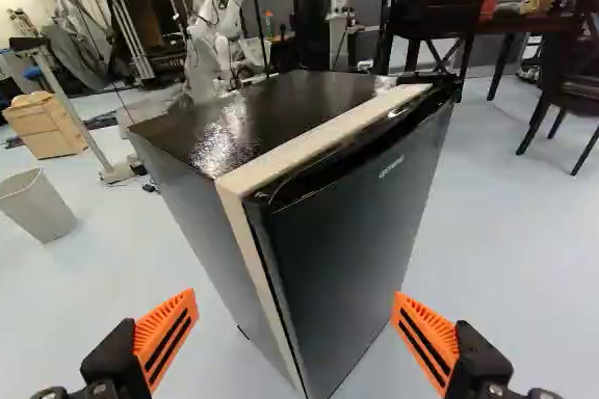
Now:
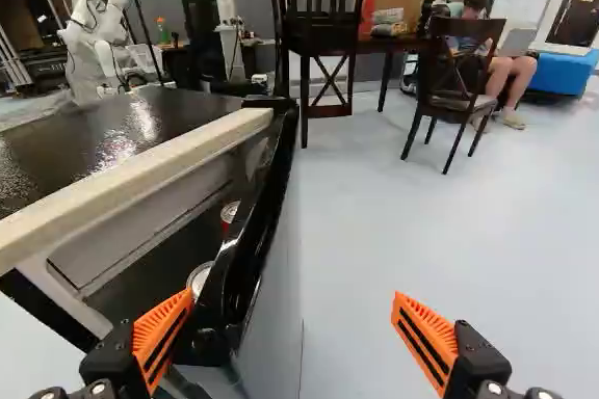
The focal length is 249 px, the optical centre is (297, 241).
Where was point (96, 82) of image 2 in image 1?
[212, 75]
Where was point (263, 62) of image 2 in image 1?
[362, 50]
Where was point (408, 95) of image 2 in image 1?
[526, 82]
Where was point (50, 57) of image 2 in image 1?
[170, 54]
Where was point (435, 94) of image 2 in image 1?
[569, 79]
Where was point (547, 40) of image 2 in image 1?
out of view
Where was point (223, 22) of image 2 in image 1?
[334, 10]
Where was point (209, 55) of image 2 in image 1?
[310, 46]
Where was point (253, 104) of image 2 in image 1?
[409, 80]
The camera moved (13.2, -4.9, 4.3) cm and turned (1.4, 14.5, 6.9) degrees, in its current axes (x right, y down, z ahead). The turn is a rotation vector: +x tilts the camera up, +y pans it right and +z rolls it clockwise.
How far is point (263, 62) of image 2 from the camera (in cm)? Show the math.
In image 1: (362, 50)
Lens distortion: small
With the camera's turn undone = (362, 50) rotated by (-1.4, -14.5, -6.9) degrees = (275, 61)
Shift in x = 275 - 263 = 12 px
Pixels from centre = 275 - 297 = -22 px
Depth = (focal length × move right - pixels from centre × move ahead) / shift = (249 × 13.2 - (-22) × 4.3) / 12 = (3286.8 - (-94.6)) / 12 = 3381.4 / 12 = 281.8 cm
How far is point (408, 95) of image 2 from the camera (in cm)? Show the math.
In image 1: (526, 82)
Lens distortion: too large to triangulate
Depth ≈ 341.8 cm
